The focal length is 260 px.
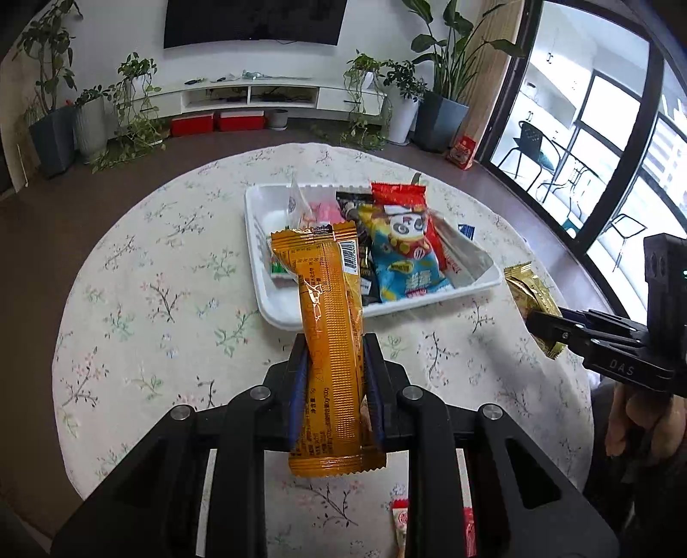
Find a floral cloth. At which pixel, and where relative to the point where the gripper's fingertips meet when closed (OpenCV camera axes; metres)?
(163, 301), offset (-0.157, -0.011, 0.076)

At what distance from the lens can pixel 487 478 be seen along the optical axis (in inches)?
1.78

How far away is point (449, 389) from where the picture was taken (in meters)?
0.200

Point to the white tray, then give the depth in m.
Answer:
[387, 307], 0.211 m

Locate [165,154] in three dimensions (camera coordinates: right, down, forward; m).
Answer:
(-1.115, -0.795, 1.345)

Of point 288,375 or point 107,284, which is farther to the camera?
point 107,284

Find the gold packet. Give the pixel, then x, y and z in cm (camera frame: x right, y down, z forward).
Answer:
(533, 301), at (16.1, 2.1, 17.1)

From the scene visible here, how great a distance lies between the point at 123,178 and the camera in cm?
112.2

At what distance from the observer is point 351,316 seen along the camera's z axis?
11.2 centimetres

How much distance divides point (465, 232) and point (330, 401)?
296mm

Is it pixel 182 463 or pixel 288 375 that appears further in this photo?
pixel 288 375

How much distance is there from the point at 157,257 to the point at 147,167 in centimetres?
151.3

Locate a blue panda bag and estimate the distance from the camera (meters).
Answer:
(406, 258), 0.234 meters

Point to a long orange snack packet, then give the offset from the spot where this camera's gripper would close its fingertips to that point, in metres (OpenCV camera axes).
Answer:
(329, 326), offset (-0.002, -0.013, -0.022)

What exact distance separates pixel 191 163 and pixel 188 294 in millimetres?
1454

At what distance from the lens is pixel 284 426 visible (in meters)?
0.068

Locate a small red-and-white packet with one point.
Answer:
(402,520)

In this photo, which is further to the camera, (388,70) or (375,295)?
(388,70)

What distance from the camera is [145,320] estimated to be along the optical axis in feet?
0.616

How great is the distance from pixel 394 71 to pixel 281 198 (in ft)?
6.773

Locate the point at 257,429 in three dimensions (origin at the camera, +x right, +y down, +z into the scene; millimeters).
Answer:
(-22, 44, 65)

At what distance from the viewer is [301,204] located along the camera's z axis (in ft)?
0.798

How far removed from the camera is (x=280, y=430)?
0.066 metres
